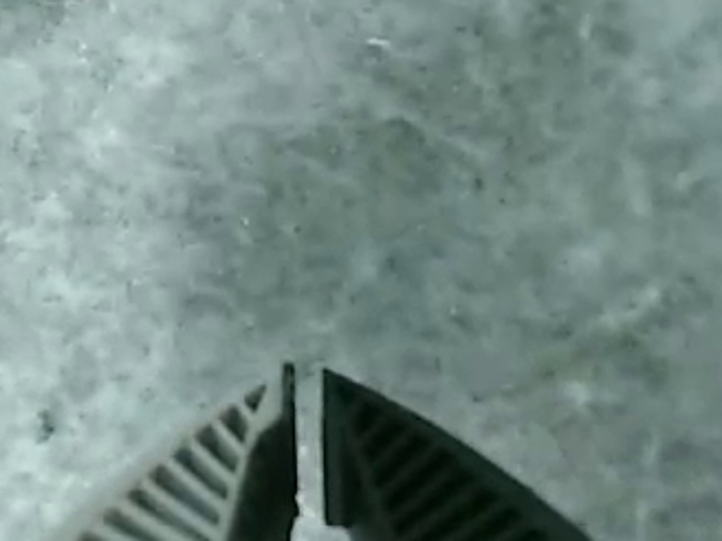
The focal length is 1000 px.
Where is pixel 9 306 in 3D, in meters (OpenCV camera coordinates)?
(-0.042, 0.004, 0.122)

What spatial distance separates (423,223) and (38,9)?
51mm

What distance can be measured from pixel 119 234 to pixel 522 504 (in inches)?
2.21

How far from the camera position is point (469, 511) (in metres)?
0.096

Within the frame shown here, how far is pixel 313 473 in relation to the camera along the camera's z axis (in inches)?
4.73

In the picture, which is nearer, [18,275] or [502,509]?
[502,509]

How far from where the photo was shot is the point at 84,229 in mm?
119

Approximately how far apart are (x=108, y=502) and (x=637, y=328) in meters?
0.059

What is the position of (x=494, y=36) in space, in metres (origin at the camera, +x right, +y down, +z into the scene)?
(0.015, -0.026, 0.109)

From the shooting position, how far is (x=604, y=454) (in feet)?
0.374

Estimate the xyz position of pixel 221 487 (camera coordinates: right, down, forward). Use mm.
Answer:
(-14, 21, 99)

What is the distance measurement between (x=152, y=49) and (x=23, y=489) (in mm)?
56

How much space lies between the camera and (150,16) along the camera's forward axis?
114 millimetres

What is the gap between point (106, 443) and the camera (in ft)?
0.402

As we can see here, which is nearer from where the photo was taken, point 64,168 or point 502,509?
point 502,509

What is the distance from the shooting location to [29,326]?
0.122 metres

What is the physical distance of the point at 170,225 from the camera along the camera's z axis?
4.63 inches

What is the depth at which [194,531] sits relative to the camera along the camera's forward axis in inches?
3.68

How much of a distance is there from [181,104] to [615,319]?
55 mm

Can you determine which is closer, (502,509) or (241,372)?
(502,509)

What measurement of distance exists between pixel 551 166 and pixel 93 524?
0.060 meters
